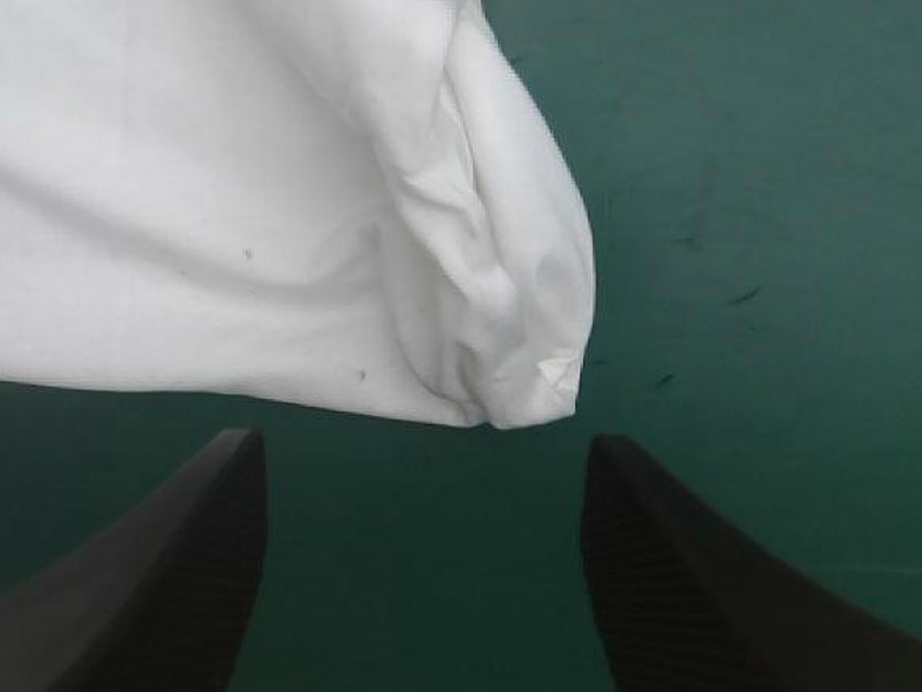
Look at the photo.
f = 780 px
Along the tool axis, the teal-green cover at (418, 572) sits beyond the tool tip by 0.091 meters.
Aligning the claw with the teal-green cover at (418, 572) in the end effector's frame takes 0.001 meters to the left and 0.096 meters down.
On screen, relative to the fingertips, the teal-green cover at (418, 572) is lower.
